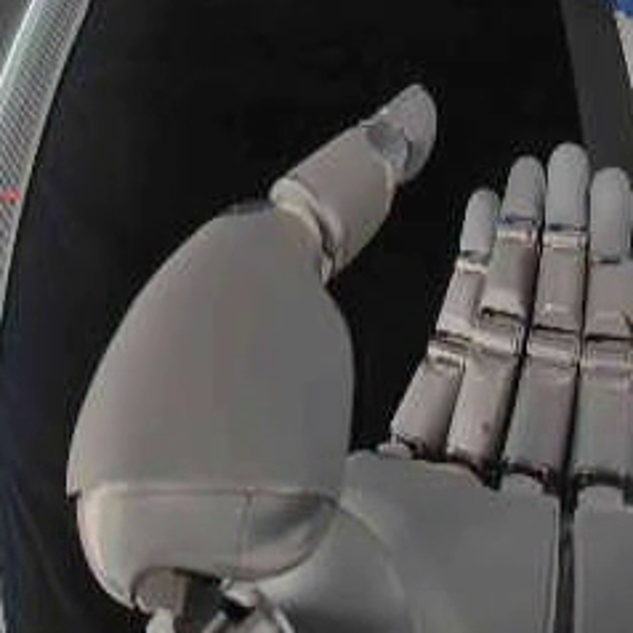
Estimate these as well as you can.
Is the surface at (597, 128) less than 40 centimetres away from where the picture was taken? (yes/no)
Yes.
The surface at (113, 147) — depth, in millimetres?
~965 millimetres.
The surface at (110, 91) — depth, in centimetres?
~104 centimetres.
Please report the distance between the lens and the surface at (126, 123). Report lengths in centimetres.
~96 centimetres.
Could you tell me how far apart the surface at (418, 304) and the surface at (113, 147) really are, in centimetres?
~97 centimetres.
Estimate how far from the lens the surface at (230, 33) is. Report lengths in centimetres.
~83 centimetres.
